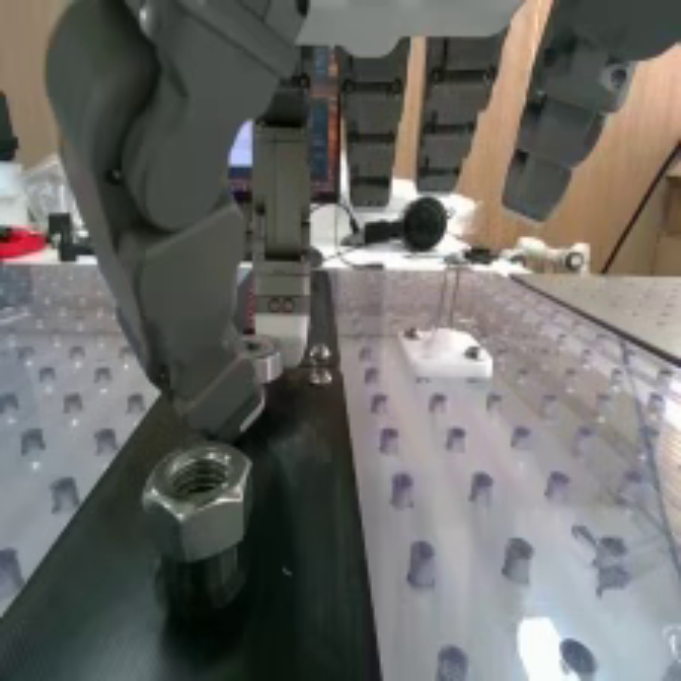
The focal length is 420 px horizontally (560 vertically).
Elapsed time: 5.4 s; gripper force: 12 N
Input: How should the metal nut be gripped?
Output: Grip it gently by two opposite flat sides to prevent slipping.
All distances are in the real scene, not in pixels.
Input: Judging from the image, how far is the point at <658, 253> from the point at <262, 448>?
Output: approximately 340.7 centimeters
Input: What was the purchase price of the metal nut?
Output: The photo cannot show that.
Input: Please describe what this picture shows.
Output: A grey robotic hand reaches down over a black strip on which a metal hex nut stands, beside a clear perforated surface, with a cluttered table in the background.
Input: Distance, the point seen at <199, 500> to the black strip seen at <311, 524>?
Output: approximately 3.2 centimeters
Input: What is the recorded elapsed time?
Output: 5.4 s
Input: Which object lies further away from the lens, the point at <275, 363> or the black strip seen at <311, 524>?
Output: the point at <275, 363>
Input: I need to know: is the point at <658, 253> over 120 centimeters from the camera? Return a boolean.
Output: true
